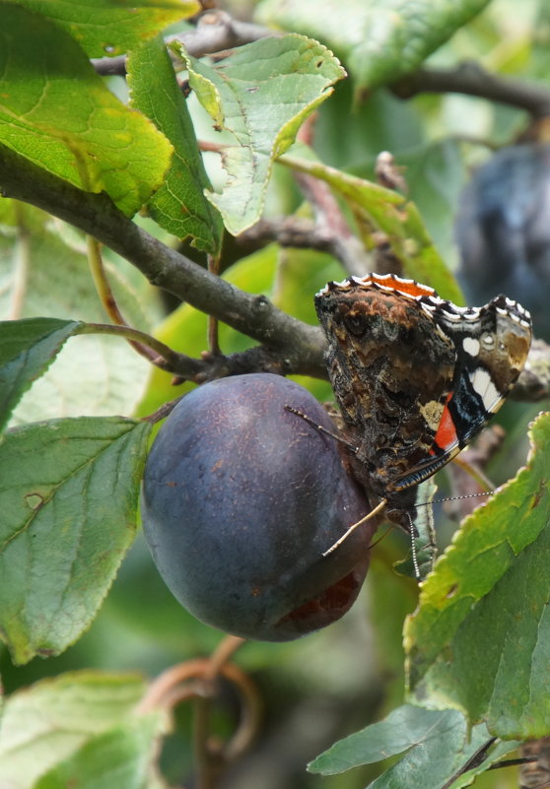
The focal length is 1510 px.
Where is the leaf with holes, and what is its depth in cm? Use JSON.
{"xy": [260, 111], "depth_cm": 20.7}
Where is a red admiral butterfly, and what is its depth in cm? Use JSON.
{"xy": [414, 378], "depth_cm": 21.9}
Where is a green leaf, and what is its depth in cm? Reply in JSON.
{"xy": [186, 158], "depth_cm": 21.1}
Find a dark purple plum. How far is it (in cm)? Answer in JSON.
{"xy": [254, 509], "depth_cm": 19.4}
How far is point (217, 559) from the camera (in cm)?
19.5
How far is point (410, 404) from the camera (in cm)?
22.1
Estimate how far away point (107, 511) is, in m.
0.207
